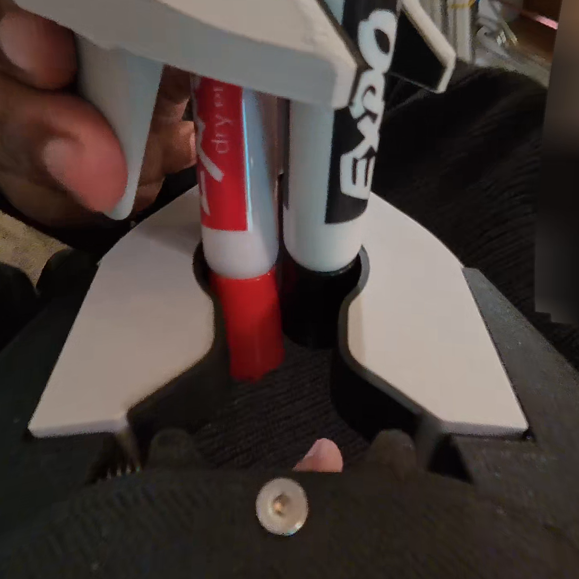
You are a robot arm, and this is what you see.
What's the z-distance of point (452,262) from the camera, in millimeters?
94
Camera-to-point (297,241) range, in millimeters?
83
What depth would a depth sensor at the camera report for point (345,321), in millimeters?
82
Which is farther out, point (154,387) or point (190,268)?
point (190,268)
Depth of point (443,347) from the viewer, in millimeters?
77
Roughly how far is point (345,321) from point (443,347) in the actual scene, in millimeters?
17
